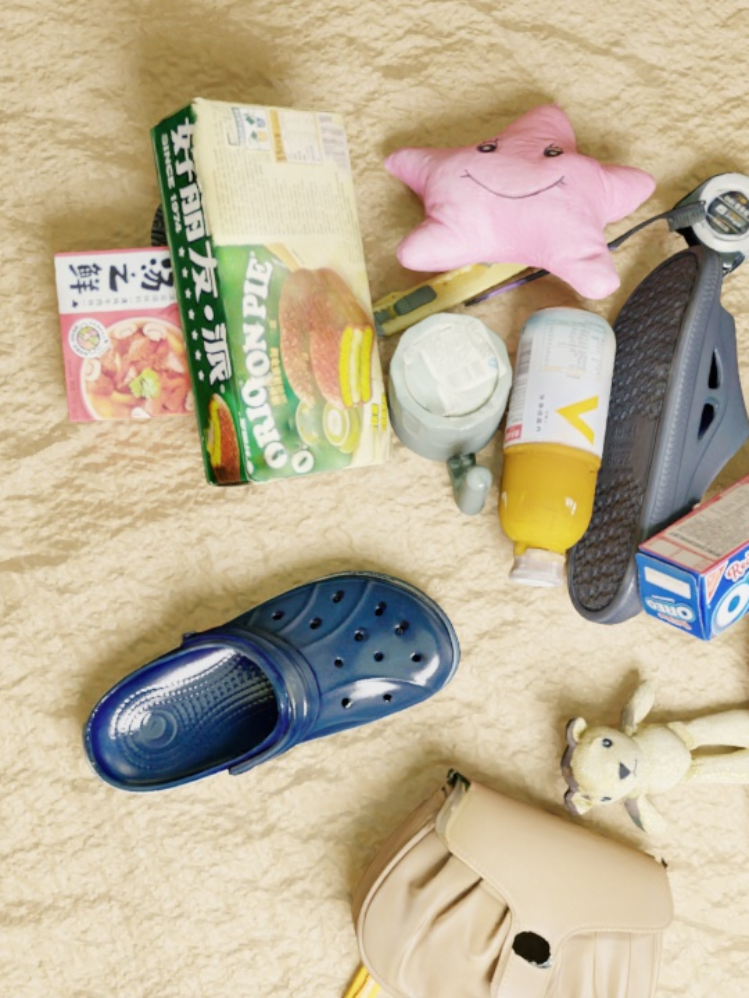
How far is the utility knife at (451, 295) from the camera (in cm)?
92.0
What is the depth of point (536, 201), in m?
0.862
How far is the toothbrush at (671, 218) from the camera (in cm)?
91.5
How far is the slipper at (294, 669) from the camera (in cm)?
83.0
